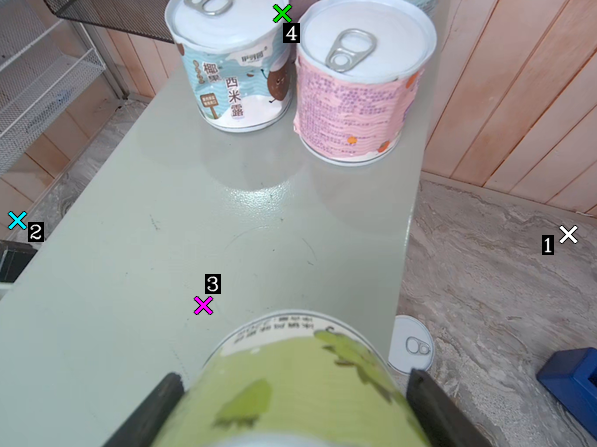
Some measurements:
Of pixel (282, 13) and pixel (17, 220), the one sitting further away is pixel (17, 220).
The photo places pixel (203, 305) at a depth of 15.8 centimeters.
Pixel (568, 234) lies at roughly 56.4 centimeters from the camera.
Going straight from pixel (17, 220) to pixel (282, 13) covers 78.8 centimeters.
